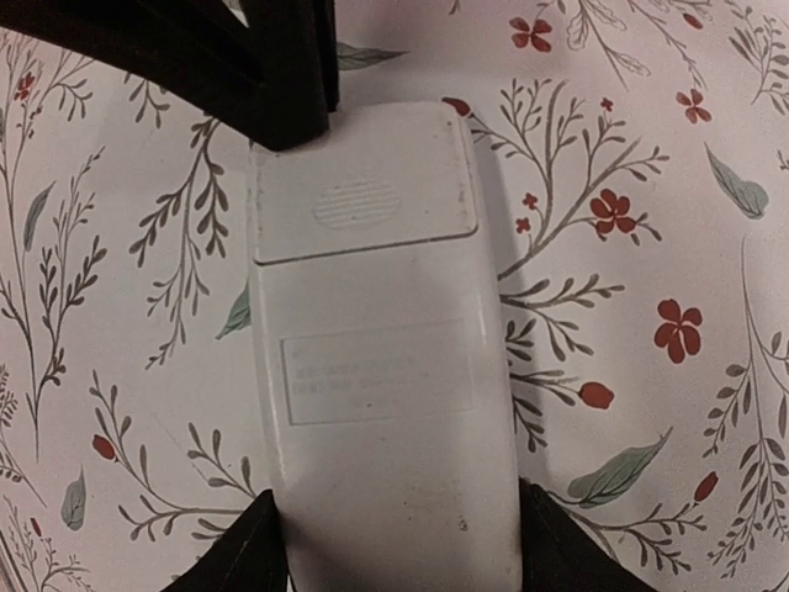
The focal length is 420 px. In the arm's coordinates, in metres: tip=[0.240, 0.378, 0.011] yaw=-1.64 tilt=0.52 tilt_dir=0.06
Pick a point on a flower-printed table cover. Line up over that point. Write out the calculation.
Flower-printed table cover: pixel (629, 120)
Going straight down, the gripper lands at: (401, 510)
Error right in the picture ≈ 0.066 m
Error up in the picture ≈ 0.100 m
Picture right, in the arm's axes = (cos(yaw), sin(yaw)) = (cos(-1.64), sin(-1.64)) = (-0.069, -0.998)
Picture up, in the arm's axes = (-sin(yaw), cos(yaw)) = (0.998, -0.069)
Move = error right × picture right + error up × picture up = 0.066 × (-0.069, -0.998) + 0.100 × (0.998, -0.069) = (0.095, -0.073) m
Goal = tip + move = (0.240, 0.378) + (0.095, -0.073) = (0.335, 0.305) m
Length of the move = √(0.095² + (-0.073)²) = 0.120 m
Lined up before moving (within 0.02 m)? 0.120 ≥ 0.02, so no
